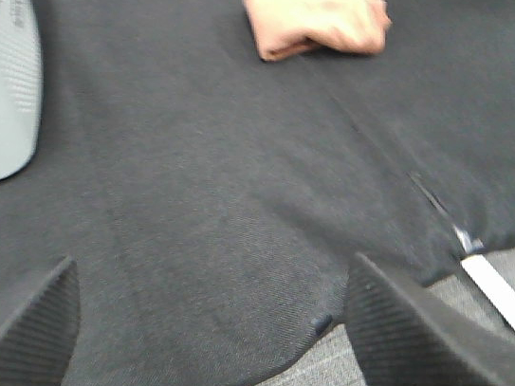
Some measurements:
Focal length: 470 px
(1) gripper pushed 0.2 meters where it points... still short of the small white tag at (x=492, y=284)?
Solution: Yes
